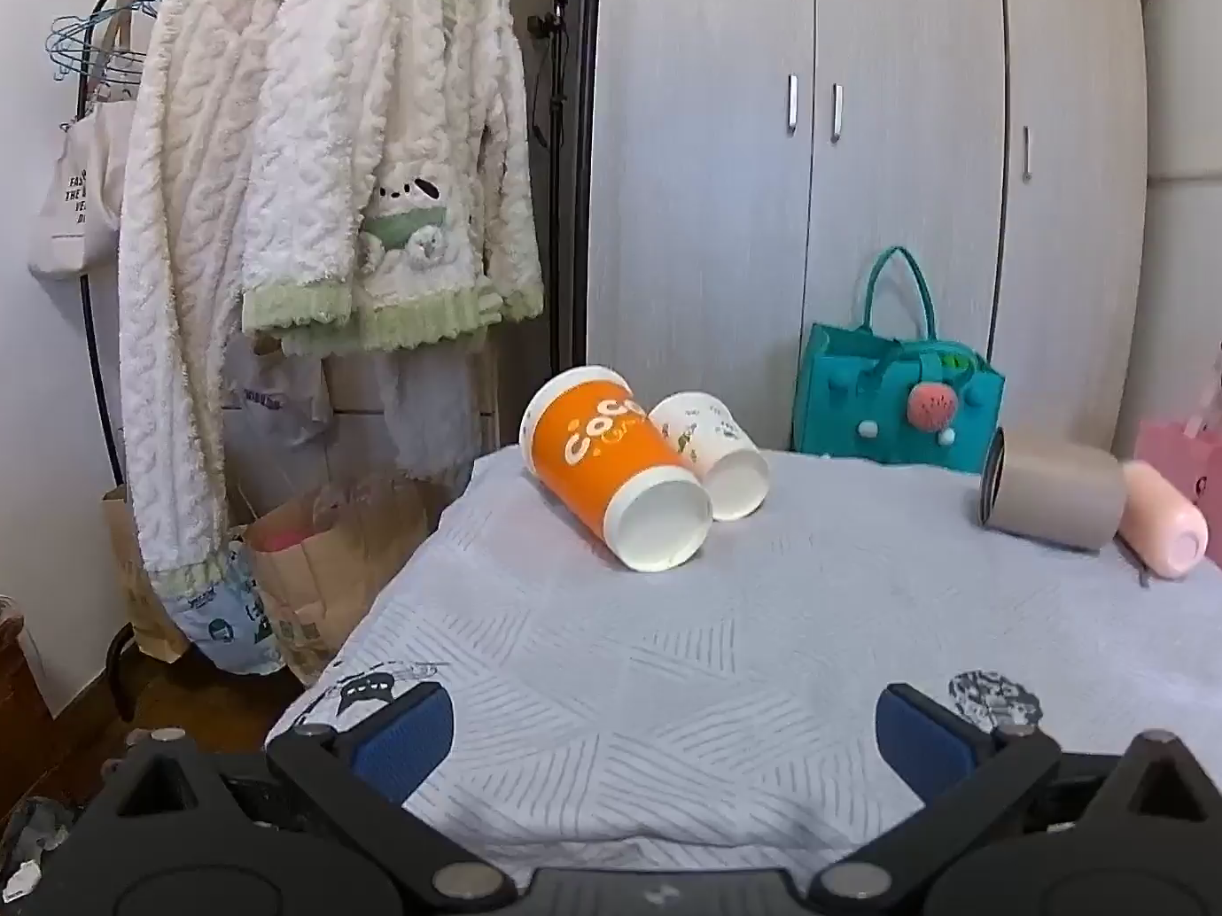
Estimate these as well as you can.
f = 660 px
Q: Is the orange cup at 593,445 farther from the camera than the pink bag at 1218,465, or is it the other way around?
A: The pink bag.
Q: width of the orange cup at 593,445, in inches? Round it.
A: 3 in.
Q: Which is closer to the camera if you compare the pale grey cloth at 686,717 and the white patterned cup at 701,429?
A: The pale grey cloth.
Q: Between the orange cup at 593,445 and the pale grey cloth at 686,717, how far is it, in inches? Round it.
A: 7 in.
